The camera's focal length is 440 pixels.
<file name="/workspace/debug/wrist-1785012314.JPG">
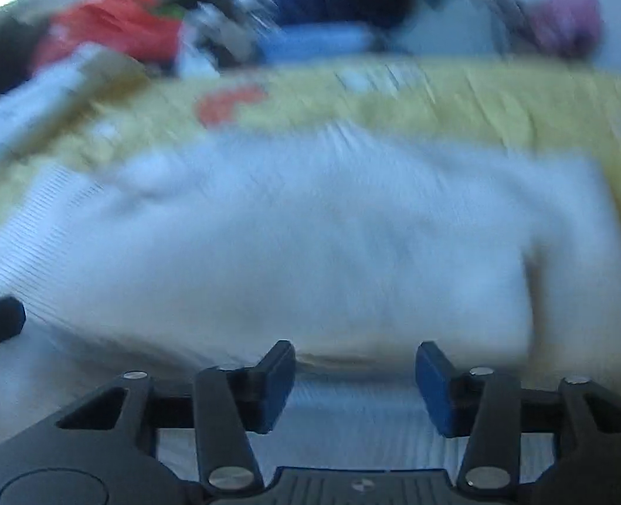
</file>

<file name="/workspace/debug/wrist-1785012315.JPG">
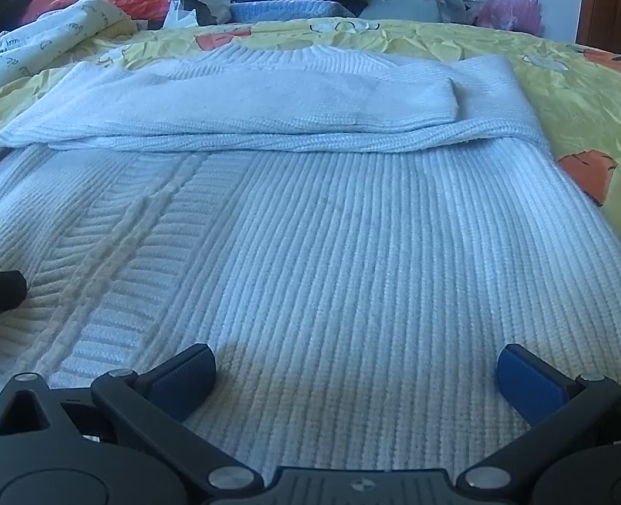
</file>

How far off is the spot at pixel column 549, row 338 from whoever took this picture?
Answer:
Seen from the camera, the spot at pixel column 549, row 338 lies at a depth of 5.5 inches.
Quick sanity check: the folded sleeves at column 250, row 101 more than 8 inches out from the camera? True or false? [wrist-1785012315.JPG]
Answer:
True
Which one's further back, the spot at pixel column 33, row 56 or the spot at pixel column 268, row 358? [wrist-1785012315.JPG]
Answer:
Of the two, the spot at pixel column 33, row 56 and the spot at pixel column 268, row 358, the farther is the spot at pixel column 33, row 56.
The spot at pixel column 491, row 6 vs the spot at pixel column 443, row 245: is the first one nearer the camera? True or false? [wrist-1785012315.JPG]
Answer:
False
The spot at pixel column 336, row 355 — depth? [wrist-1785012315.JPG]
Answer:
Looking through the camera, the spot at pixel column 336, row 355 is about 5.8 inches away.
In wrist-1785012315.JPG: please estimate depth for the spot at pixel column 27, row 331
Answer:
Along the camera's viewing axis, the spot at pixel column 27, row 331 is 6.3 inches out.
